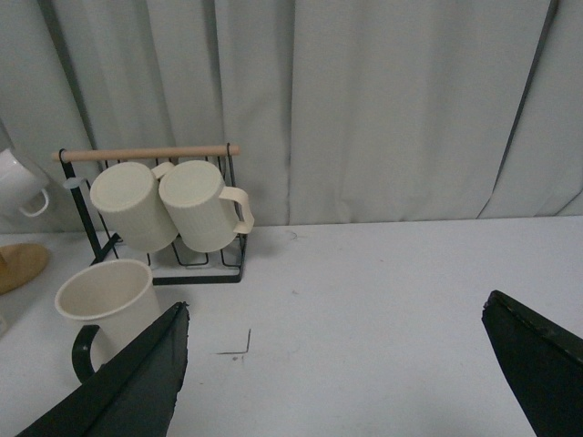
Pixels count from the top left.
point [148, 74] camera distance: 475 millimetres
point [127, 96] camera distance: 478 millimetres
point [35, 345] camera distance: 419 millimetres
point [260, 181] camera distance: 575 millimetres
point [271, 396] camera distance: 358 millimetres
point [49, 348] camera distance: 414 millimetres
